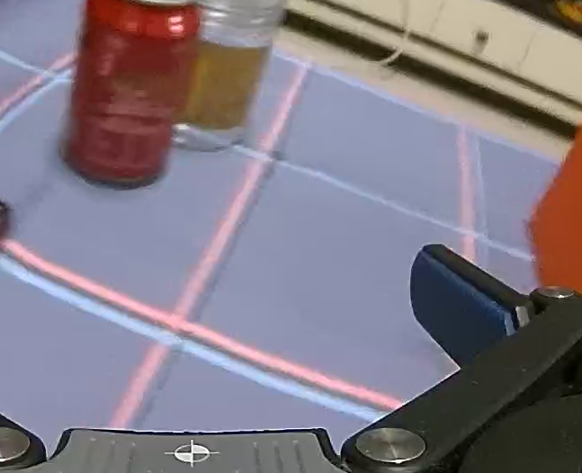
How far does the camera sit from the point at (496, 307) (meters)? 0.112 m
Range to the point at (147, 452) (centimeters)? 6.6 cm
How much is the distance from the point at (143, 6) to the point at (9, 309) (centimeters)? 16.3 cm
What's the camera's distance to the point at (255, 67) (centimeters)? 41.0 cm
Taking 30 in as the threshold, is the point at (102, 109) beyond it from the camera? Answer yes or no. no
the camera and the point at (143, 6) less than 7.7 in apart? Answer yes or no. no
